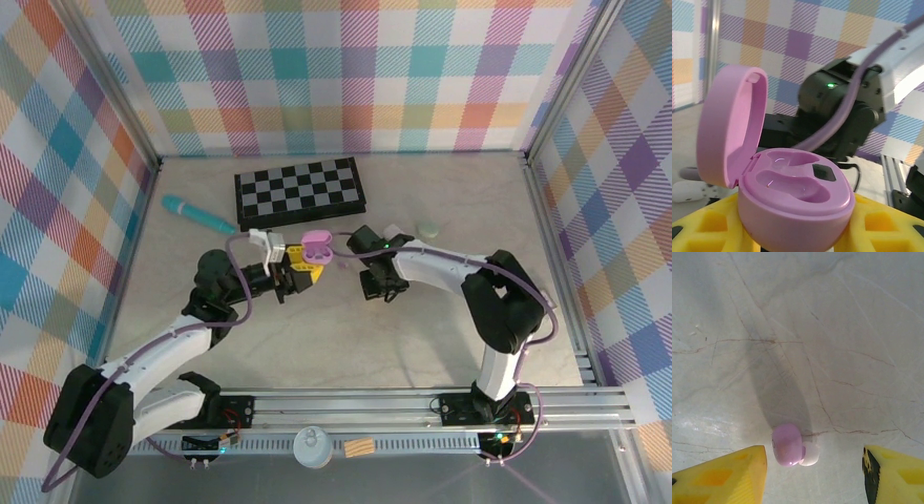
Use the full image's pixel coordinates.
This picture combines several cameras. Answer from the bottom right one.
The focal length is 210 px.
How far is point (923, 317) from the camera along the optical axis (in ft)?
0.319

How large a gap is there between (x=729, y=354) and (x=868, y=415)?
0.078m

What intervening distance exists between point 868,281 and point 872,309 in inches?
0.50

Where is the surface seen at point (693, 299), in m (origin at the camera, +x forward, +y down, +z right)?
(0.096, -0.036, -0.047)

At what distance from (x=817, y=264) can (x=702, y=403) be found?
8.7cm

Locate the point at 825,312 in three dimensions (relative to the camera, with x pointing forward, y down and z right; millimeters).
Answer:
(97, -31, 13)

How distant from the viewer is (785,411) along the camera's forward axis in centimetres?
10.8

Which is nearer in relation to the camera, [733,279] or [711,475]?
[711,475]

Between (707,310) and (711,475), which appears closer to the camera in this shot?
(711,475)

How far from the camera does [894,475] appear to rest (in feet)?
0.203

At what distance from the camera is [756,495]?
80mm

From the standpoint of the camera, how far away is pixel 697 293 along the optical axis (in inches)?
3.75

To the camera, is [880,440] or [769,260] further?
[880,440]

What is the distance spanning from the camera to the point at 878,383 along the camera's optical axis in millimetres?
105

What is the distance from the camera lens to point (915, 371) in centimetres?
10.3

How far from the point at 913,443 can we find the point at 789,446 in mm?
71

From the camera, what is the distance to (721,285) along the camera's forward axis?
9.4cm
